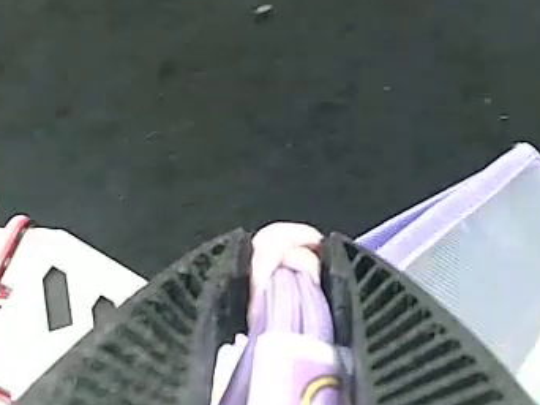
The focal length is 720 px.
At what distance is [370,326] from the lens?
10.8 centimetres

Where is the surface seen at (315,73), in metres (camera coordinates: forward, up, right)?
(0.387, 0.071, 0.025)

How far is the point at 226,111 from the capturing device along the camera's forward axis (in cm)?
37.5

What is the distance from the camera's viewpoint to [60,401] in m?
0.093

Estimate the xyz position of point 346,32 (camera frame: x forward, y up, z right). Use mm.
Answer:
(395, 96, 43)

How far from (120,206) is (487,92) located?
0.208 meters

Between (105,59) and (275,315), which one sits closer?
(275,315)

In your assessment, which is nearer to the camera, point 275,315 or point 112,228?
point 275,315

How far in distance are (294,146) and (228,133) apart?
3.5 centimetres

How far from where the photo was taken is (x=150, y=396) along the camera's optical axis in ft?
0.311

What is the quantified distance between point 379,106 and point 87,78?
0.155 meters

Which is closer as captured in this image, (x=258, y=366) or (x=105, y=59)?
(x=258, y=366)

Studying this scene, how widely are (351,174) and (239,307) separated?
25.2 cm

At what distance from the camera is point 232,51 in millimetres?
386

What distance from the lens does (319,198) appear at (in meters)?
0.367

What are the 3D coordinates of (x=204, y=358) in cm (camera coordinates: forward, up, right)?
(10.6, -2.2, -0.9)

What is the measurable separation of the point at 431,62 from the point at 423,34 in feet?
0.059

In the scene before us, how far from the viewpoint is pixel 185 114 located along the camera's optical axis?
37.3cm

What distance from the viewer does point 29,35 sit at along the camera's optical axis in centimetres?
37.8

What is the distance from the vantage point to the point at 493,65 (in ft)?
1.301
